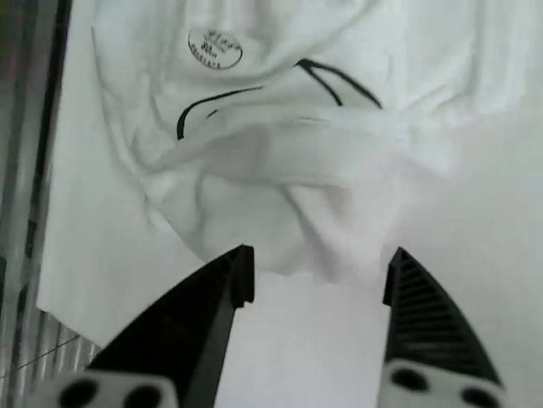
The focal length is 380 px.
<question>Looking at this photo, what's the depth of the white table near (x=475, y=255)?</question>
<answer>About 16.9 cm from the camera.</answer>
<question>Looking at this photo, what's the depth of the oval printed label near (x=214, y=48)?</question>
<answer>About 18.7 cm from the camera.</answer>
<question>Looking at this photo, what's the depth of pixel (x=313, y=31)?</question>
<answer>About 17.3 cm from the camera.</answer>
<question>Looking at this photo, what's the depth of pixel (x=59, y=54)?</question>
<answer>About 22.0 cm from the camera.</answer>
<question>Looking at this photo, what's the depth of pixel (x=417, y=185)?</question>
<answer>About 17.1 cm from the camera.</answer>
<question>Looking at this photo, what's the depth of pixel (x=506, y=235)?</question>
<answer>About 16.4 cm from the camera.</answer>
